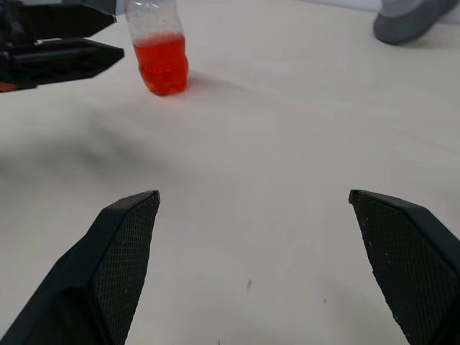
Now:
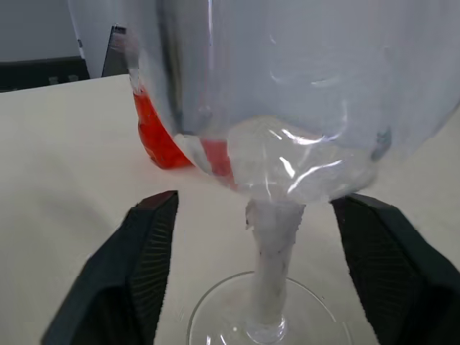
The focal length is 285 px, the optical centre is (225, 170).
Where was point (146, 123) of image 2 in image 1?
[143, 64]
